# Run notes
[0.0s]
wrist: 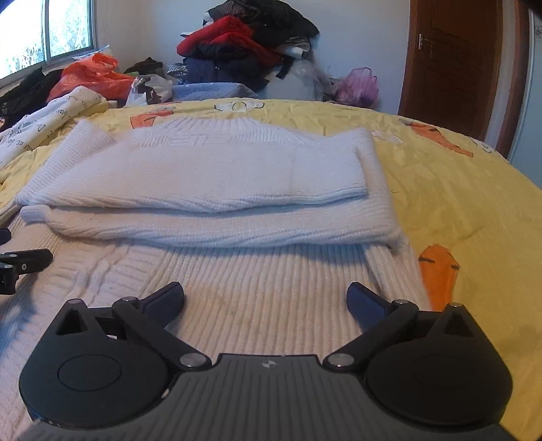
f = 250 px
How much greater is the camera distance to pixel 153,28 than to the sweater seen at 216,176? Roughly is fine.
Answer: Around 153cm.
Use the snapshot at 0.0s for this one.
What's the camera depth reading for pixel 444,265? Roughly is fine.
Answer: Around 15cm.
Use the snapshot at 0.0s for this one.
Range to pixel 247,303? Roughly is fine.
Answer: Around 14cm.
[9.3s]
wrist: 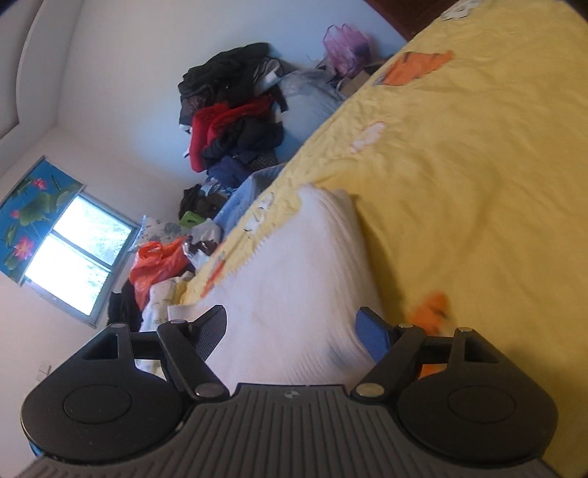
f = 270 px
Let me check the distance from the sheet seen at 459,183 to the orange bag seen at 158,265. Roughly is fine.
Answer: Around 105cm.
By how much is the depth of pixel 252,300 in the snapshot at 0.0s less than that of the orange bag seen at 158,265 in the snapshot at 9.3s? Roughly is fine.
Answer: 86cm.
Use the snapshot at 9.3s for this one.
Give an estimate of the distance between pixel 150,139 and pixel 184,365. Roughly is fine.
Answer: Around 273cm.
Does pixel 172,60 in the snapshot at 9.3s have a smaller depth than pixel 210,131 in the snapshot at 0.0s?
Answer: No.
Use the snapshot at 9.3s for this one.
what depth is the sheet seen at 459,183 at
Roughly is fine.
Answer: Around 18cm.
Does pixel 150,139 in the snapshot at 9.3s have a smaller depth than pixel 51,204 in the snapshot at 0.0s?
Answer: No.
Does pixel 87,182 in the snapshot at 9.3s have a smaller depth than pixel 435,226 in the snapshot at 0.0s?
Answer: No.
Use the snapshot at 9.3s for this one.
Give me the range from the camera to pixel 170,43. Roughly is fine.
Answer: Around 156cm.
